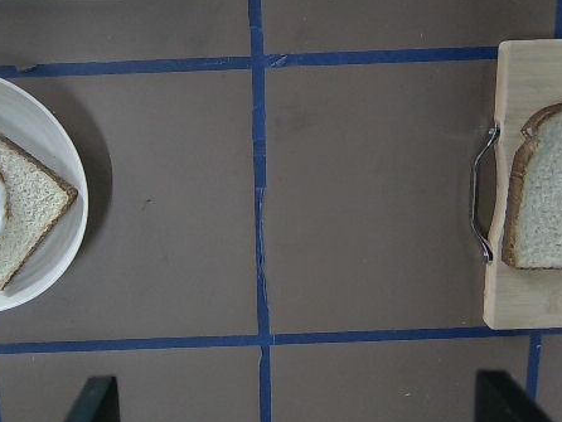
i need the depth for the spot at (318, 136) 47.2 centimetres
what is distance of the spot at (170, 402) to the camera 53.1 centimetres
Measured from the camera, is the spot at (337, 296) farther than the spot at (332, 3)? Yes
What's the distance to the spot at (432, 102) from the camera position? 47.0 centimetres
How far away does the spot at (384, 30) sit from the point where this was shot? 45.2 centimetres
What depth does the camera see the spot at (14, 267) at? 46.8 centimetres
